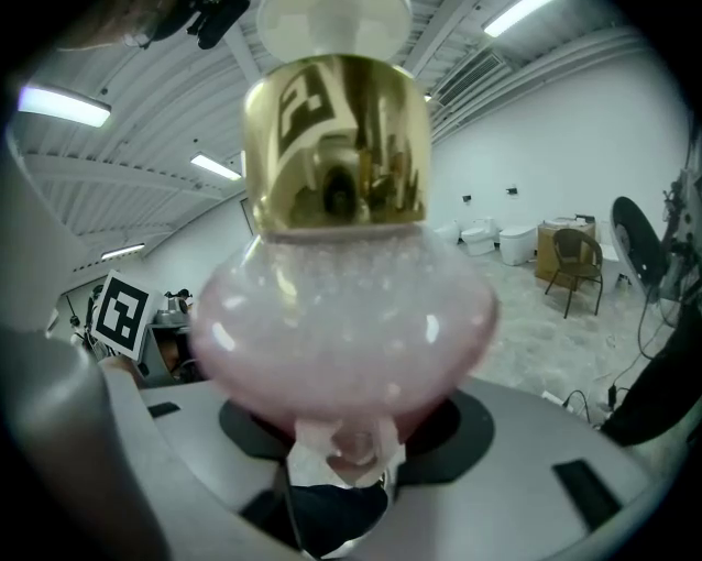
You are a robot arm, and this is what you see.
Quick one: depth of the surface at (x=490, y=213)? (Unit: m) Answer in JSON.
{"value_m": 2.606}

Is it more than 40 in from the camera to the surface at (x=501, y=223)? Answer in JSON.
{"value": true}

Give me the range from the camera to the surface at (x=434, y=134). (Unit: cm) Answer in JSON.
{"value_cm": 259.5}

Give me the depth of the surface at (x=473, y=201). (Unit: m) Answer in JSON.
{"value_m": 2.888}

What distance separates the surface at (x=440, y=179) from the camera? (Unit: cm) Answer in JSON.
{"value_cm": 354.9}

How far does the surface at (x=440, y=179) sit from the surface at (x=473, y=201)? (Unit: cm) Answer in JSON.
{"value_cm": 115.4}

